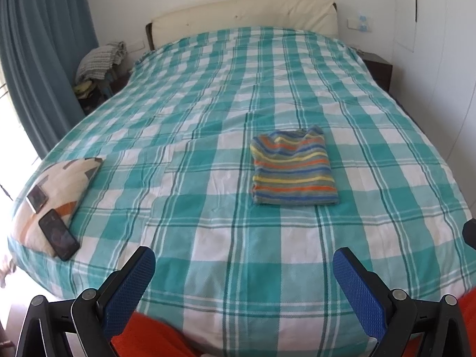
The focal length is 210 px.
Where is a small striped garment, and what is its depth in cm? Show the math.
Pixel: (292, 169)
Edges: (253, 172), (330, 164)
Size in pixels = sqrt((330 - 253)^2 + (172 - 164)^2) = 77 px
Real size: about 18.6 cm
Depth = focal length * real size / size in pixels = 210 * 18.6 / 77 = 50.7 cm
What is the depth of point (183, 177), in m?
0.56
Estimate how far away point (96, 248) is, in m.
0.43
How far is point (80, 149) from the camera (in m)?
0.79
